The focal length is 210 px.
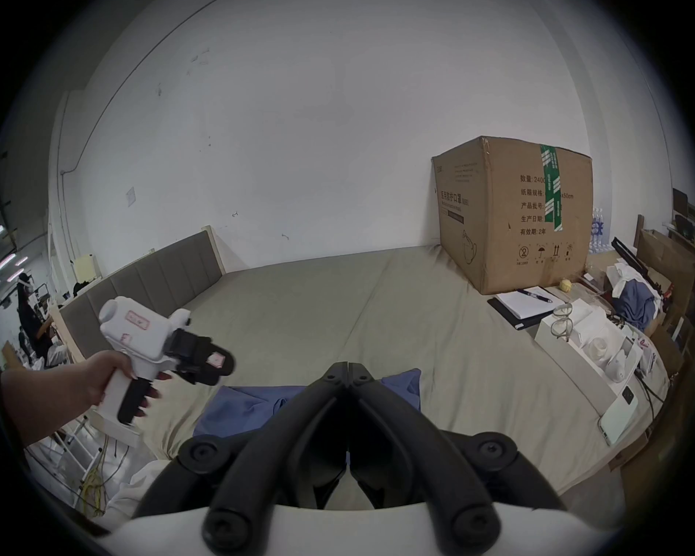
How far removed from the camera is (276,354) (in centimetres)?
52.0

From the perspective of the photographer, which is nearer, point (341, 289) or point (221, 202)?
point (341, 289)

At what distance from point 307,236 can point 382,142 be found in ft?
2.289

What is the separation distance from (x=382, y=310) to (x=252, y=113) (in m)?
1.344

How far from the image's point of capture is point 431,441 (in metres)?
0.047

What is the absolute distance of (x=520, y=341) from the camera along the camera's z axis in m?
0.380

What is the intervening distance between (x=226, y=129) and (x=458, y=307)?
1600 mm

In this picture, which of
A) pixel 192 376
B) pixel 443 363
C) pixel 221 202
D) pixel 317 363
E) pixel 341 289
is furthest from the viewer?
pixel 221 202

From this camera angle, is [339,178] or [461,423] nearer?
[461,423]

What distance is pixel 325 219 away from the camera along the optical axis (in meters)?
1.185

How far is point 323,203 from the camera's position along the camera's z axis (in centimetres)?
114.9

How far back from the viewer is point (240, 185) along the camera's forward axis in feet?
3.754

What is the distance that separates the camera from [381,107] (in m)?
0.876

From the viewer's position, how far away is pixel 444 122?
2.815 ft

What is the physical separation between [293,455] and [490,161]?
681 mm

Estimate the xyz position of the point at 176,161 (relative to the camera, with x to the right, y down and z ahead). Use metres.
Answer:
(-1.313, -0.902, 1.084)

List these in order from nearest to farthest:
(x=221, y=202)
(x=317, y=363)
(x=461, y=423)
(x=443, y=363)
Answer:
(x=461, y=423) < (x=443, y=363) < (x=317, y=363) < (x=221, y=202)

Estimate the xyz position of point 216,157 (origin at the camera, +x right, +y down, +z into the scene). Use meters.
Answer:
(-0.876, -0.810, 1.071)

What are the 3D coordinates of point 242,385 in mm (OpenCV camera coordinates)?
(-254, 261, 424)

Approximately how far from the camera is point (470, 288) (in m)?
0.652

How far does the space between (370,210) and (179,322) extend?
3.506 ft

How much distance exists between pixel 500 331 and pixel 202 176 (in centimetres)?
179.6
